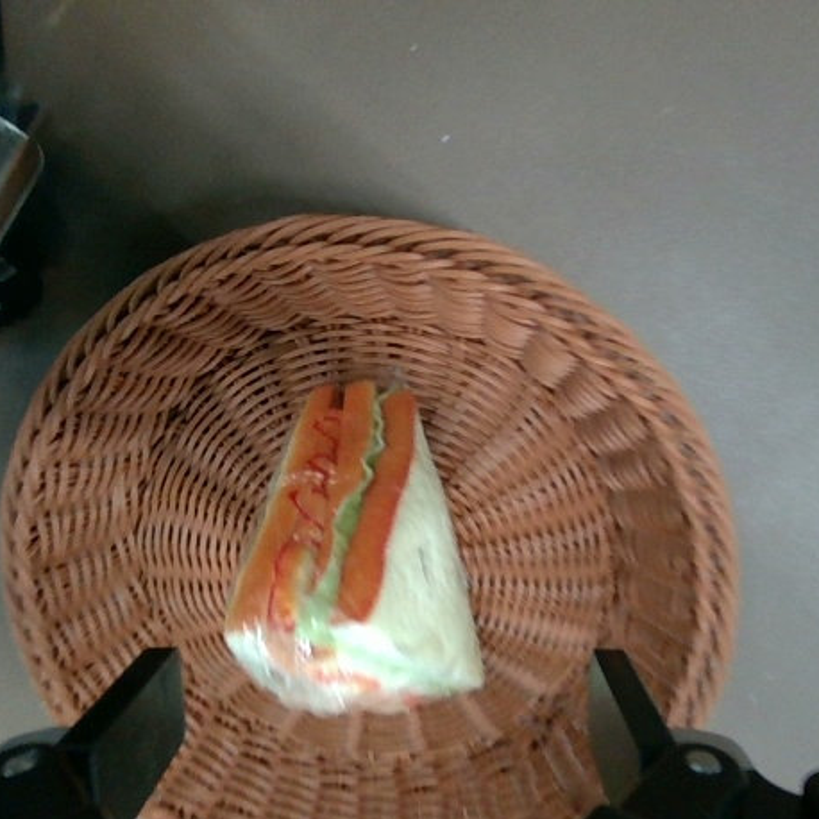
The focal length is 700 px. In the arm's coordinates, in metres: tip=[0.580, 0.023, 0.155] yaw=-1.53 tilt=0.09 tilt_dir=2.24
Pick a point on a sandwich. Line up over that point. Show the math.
Sandwich: pixel (358, 553)
Where the gripper would land: (418, 554)
Gap right in the image ≈ -0.016 m
Gap up in the image ≈ 0.008 m
Image right, in the arm's axes = (cos(yaw), sin(yaw)) = (cos(-1.53), sin(-1.53)) = (0.041, -0.999)
Image up, in the arm's axes = (-sin(yaw), cos(yaw)) = (0.999, 0.041)
Move = gap right × image right + gap up × image up = -0.016 × (0.041, -0.999) + 0.008 × (0.999, 0.041) = (0.007, 0.016) m
New position = tip + move = (0.580, 0.023) + (0.007, 0.016) = (0.587, 0.039) m
Distance to move = √(0.007² + 0.016²) = 0.017 m
Lined up to begin with (within 0.02 m)? 0.017 < 0.02, so yes
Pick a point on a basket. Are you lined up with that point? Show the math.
Basket: pixel (617, 465)
Where the gripper would land: (418, 554)
Gap right in the image ≈ 0.076 m
Gap up in the image ≈ 0.013 m
Image right, in the arm's axes = (cos(yaw), sin(yaw)) = (cos(-1.53), sin(-1.53)) = (0.041, -0.999)
Image up, in the arm's axes = (-sin(yaw), cos(yaw)) = (0.999, 0.041)
Move = gap right × image right + gap up × image up = 0.076 × (0.041, -0.999) + 0.013 × (0.999, 0.041) = (0.016, -0.075) m
New position = tip + move = (0.580, 0.023) + (0.016, -0.075) = (0.596, -0.052) m
Distance to move = √(0.016² + (-0.075)²) = 0.077 m
Lined up (within 0.02 m)? 0.077 ≥ 0.02, so no
